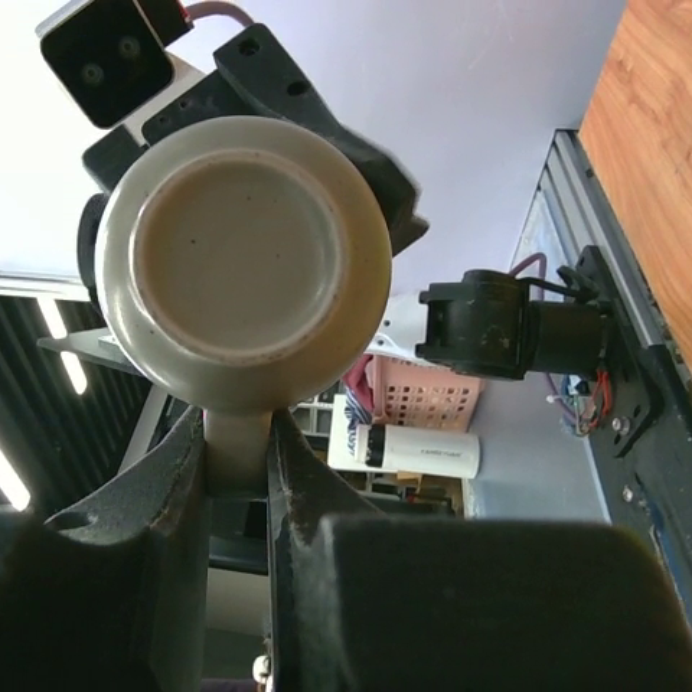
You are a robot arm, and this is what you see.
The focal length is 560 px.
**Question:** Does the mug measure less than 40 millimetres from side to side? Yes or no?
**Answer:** no

